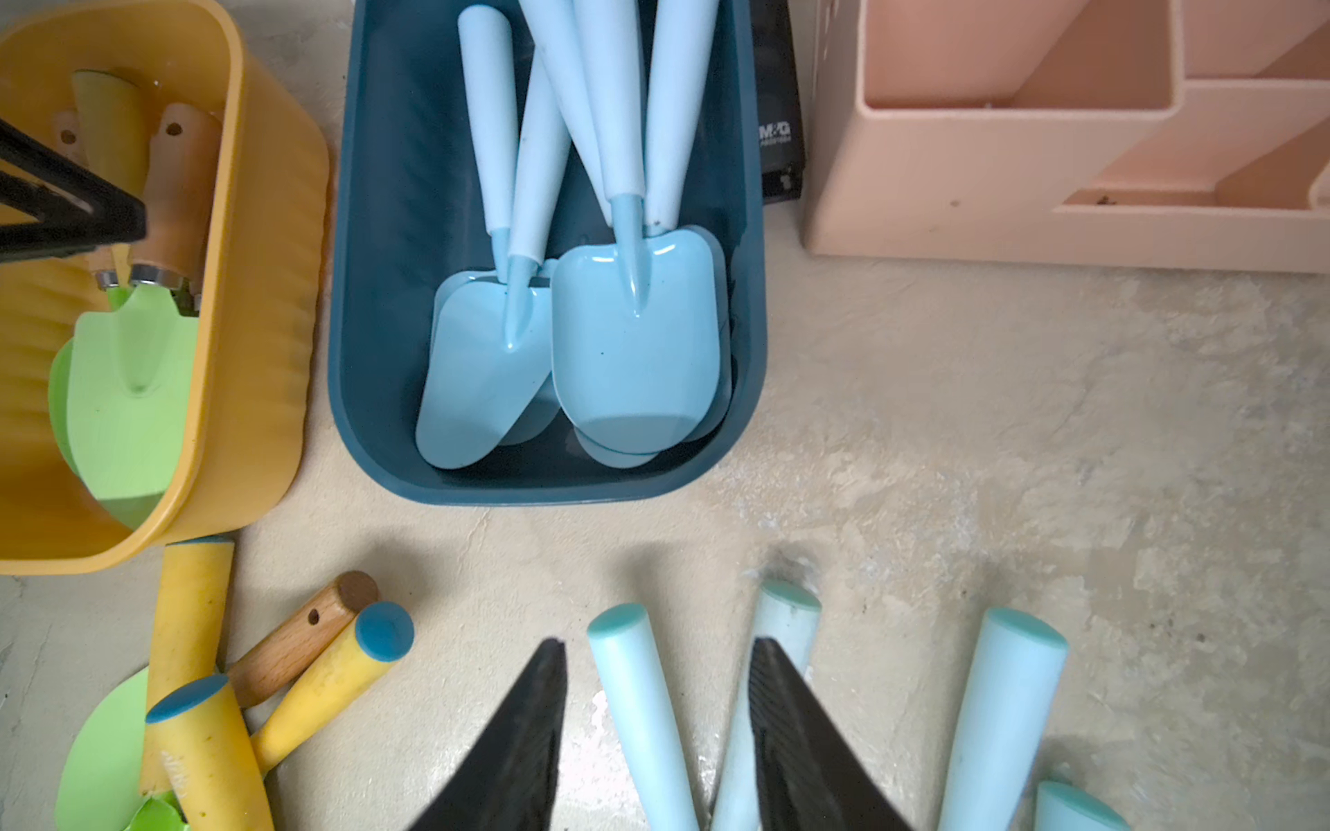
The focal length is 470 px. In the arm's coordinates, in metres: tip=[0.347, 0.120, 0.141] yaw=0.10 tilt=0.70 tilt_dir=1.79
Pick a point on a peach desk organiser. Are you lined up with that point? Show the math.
Peach desk organiser: pixel (1027, 131)
Spot straight below the gripper: (686, 596)
Gap right in the picture ≈ 0.104 m
Gap up in the picture ≈ 0.133 m
Picture right, in the arm's axes = (cos(yaw), sin(yaw)) = (cos(0.10), sin(0.10)) = (0.995, 0.100)
Picture up, in the arm's axes = (-sin(yaw), cos(yaw)) = (-0.100, 0.995)
Move = gap right · picture right + gap up · picture up = 0.104 · (0.995, 0.100) + 0.133 · (-0.100, 0.995) = (0.090, 0.143) m
Target = tip + move = (0.347, 0.120) + (0.090, 0.143) = (0.437, 0.263) m
Distance to move = √(0.090² + 0.143²) = 0.169 m
Lined up (within 0.02 m)? 0.169 ≥ 0.02, so no
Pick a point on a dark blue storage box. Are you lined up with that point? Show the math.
Dark blue storage box: pixel (409, 188)
Spot straight below the gripper: (686, 596)
Gap right in the picture ≈ -0.129 m
Gap up in the picture ≈ 0.172 m
Picture right, in the arm's axes = (cos(yaw), sin(yaw)) = (cos(0.10), sin(0.10)) = (0.995, 0.100)
Picture up, in the arm's axes = (-sin(yaw), cos(yaw)) = (-0.100, 0.995)
Move = gap right · picture right + gap up · picture up = -0.129 · (0.995, 0.100) + 0.172 · (-0.100, 0.995) = (-0.146, 0.158) m
Target = tip + move = (0.347, 0.120) + (-0.146, 0.158) = (0.201, 0.278) m
Distance to move = √((-0.146)² + 0.158²) = 0.215 m
Lined up (within 0.02 m)? 0.215 ≥ 0.02, so no
